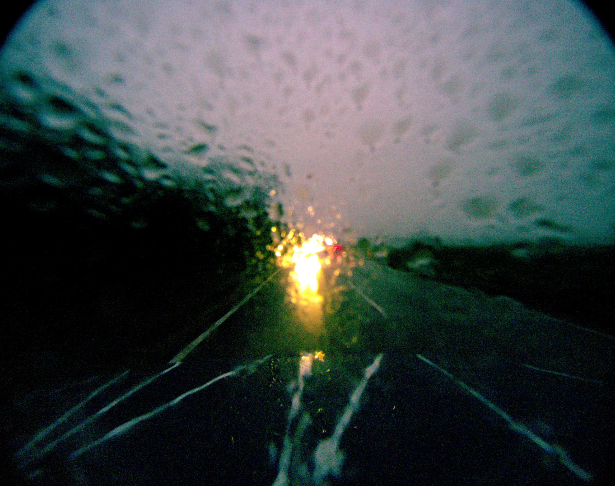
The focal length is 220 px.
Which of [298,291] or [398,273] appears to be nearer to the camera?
[298,291]

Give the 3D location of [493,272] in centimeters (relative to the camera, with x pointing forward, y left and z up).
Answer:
(1794, -1533, -224)

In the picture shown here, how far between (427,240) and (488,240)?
59.4 ft

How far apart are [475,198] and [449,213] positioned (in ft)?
1.56

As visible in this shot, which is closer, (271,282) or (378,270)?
(271,282)

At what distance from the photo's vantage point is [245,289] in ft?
28.9

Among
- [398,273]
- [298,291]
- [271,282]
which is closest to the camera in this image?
[298,291]

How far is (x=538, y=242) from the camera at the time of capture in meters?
1.85

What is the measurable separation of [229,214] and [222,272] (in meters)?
5.74

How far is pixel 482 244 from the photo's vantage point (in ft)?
6.88

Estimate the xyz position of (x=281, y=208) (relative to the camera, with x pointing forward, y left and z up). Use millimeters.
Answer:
(24728, 3086, 4251)

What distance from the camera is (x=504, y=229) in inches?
72.4

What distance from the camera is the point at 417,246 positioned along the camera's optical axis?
17839mm

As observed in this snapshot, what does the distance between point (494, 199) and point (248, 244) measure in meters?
29.5

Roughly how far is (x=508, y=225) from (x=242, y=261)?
71.7 ft

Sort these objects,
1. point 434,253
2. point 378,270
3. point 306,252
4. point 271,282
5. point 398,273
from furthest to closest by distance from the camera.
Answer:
point 306,252, point 434,253, point 378,270, point 398,273, point 271,282

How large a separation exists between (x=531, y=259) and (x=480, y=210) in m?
42.7

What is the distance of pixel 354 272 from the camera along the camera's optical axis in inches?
476

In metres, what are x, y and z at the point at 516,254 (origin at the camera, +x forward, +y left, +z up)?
(44.70, -42.96, -1.78)

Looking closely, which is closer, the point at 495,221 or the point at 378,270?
the point at 495,221

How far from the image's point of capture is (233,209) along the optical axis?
61.3ft

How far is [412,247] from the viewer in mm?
18725

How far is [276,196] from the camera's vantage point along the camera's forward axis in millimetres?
26315
